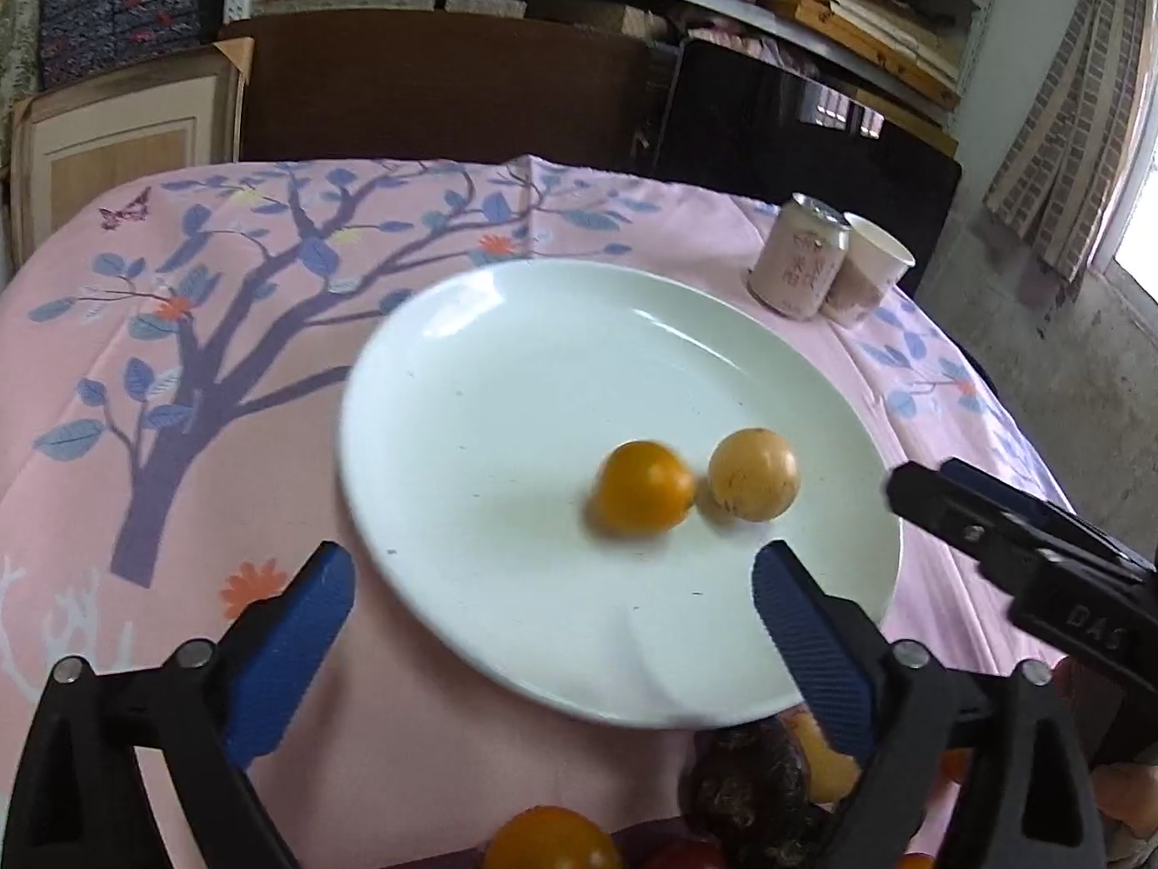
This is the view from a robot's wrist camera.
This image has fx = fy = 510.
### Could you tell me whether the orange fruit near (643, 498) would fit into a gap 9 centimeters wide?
yes

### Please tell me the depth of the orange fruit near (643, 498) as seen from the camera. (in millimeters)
about 180 millimeters

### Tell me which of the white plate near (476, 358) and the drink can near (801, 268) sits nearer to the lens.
the white plate

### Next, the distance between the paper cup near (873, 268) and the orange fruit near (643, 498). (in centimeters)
about 32.2 centimeters

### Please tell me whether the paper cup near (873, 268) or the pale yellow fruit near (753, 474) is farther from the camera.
the paper cup

